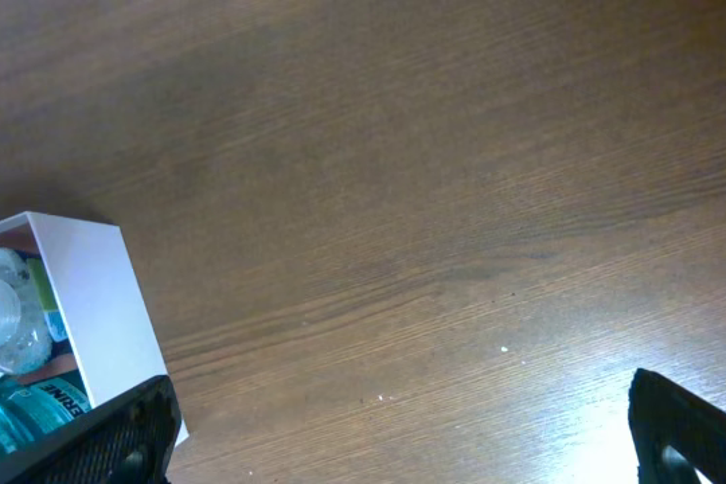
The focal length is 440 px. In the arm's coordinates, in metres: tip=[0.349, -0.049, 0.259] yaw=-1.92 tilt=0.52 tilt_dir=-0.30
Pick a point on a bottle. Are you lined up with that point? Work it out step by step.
Bottle: at (7, 340)
Spot straight below the gripper: (399, 313)
Gap right in the image ≈ -0.233 m
Gap up in the image ≈ -0.011 m
Image right, in the arm's axes = (cos(yaw), sin(yaw)) = (cos(-1.92), sin(-1.92)) = (-0.342, -0.940)
Image up, in the arm's axes = (-sin(yaw), cos(yaw)) = (0.940, -0.342)
Move = gap right × image right + gap up × image up = -0.233 × (-0.342, -0.940) + (-0.011) × (0.940, -0.342) = (0.069, 0.223) m
New position = tip + move = (0.349, -0.049) + (0.069, 0.223) = (0.418, 0.174) m
Distance to move = √(0.069² + 0.223²) = 0.233 m
Lined up (within 0.02 m)? 0.233 ≥ 0.02, so no
